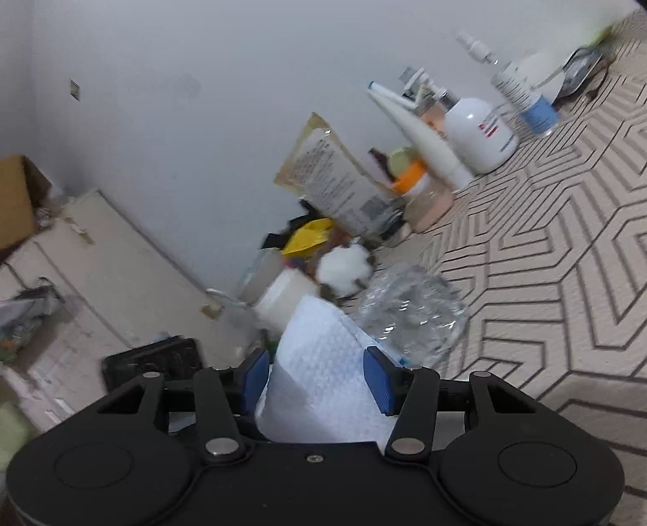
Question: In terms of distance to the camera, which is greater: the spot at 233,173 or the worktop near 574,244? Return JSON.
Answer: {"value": "spot at 233,173"}

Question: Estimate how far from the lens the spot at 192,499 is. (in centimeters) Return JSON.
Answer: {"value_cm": 3.8}

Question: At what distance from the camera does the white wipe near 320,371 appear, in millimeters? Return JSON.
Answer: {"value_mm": 129}

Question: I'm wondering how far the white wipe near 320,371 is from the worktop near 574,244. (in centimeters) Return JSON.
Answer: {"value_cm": 16.0}

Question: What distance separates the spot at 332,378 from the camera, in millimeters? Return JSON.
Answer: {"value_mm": 127}

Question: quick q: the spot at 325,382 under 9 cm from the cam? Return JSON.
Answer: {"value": false}

